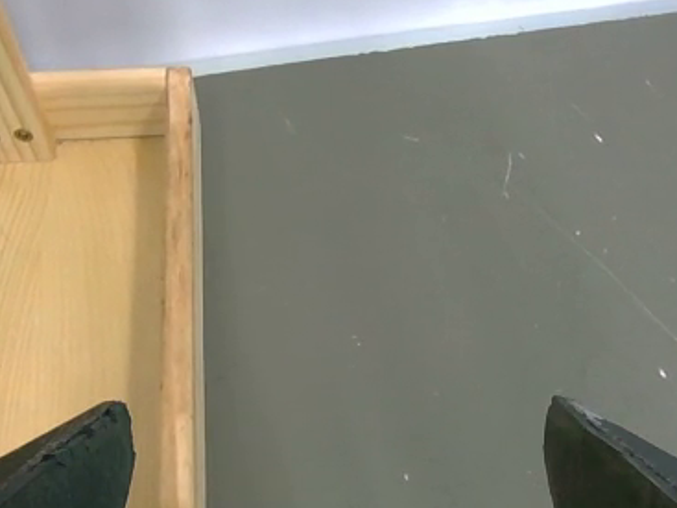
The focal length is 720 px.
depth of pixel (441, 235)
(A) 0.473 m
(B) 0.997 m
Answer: (A) 0.473 m
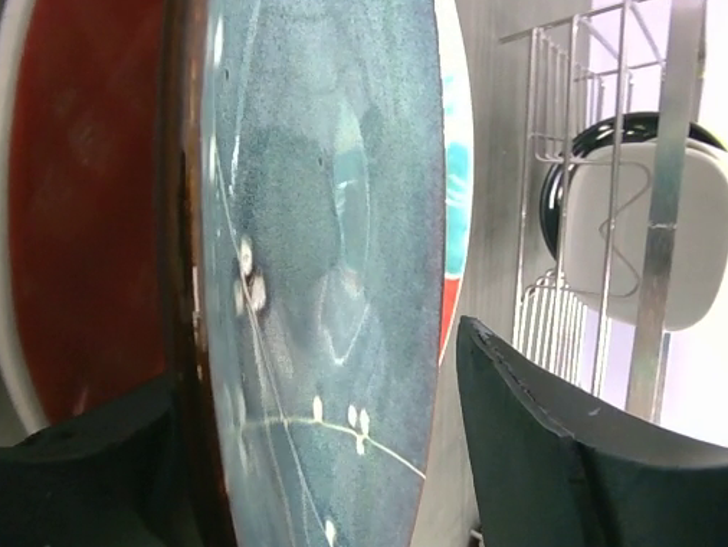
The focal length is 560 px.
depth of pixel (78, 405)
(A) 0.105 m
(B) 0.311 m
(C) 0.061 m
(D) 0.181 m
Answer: (A) 0.105 m
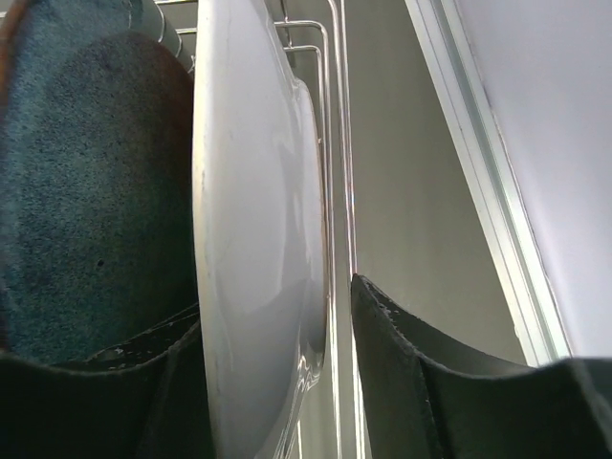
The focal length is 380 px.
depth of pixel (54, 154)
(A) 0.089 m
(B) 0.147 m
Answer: (A) 0.089 m
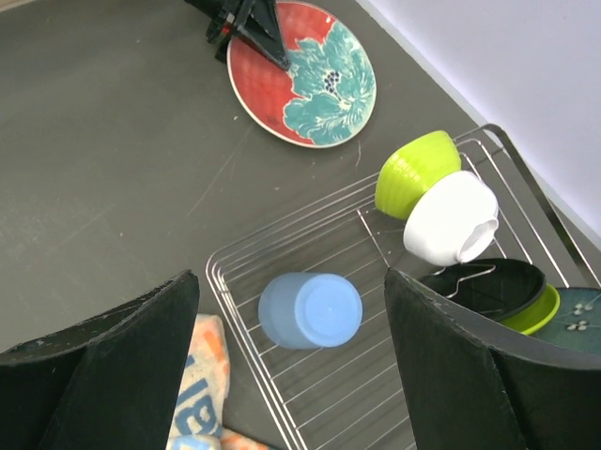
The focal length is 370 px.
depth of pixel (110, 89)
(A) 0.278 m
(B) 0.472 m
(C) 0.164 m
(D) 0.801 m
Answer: (B) 0.472 m
